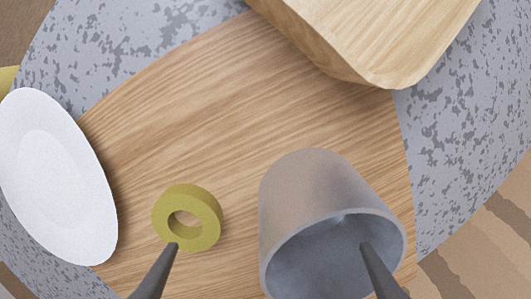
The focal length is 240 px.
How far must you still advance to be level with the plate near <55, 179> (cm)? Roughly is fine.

About 8 centimeters

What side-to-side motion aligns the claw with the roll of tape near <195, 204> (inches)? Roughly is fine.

2 inches to the left

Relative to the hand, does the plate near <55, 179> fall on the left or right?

Left

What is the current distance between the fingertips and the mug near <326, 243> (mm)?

About 111 millimeters

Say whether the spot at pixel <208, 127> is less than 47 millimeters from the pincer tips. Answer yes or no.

No

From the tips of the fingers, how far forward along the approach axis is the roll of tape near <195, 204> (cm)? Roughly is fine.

About 7 centimeters

